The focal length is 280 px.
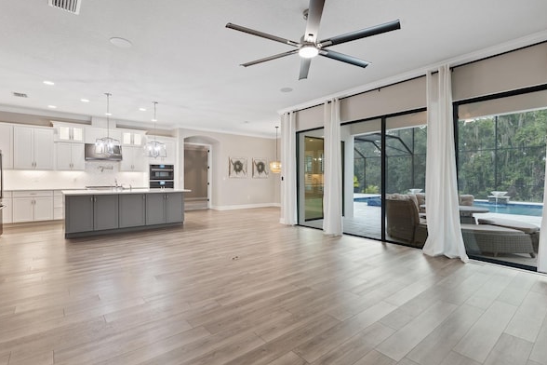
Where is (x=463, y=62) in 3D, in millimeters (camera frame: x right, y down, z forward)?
(2911, -1829, 4135)

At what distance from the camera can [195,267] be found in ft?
12.5

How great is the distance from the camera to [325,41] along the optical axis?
9.15ft

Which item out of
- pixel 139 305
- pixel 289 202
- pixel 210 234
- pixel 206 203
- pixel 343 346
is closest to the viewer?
pixel 343 346

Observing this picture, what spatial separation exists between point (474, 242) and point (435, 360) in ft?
10.3

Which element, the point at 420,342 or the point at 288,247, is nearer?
the point at 420,342

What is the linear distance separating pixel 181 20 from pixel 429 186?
4320 mm

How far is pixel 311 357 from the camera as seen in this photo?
1922mm

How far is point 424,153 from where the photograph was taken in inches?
190

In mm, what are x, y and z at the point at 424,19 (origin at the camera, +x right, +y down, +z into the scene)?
(1744, -1884, 3114)

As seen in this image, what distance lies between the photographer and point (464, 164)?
4.32 meters

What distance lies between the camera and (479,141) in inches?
165

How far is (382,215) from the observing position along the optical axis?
540 centimetres

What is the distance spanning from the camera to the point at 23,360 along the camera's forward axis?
1892 mm

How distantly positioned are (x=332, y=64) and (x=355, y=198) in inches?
139

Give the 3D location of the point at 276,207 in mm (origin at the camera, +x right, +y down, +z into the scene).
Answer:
(140, 1041, 11687)

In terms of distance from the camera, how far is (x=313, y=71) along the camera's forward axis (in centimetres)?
476

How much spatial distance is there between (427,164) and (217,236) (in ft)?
13.8

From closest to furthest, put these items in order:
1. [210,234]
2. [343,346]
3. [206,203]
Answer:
[343,346]
[210,234]
[206,203]

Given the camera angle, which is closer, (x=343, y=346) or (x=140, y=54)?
(x=343, y=346)

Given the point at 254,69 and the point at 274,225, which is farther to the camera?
the point at 274,225

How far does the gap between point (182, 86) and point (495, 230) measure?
5.99m

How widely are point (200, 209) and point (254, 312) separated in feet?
27.7
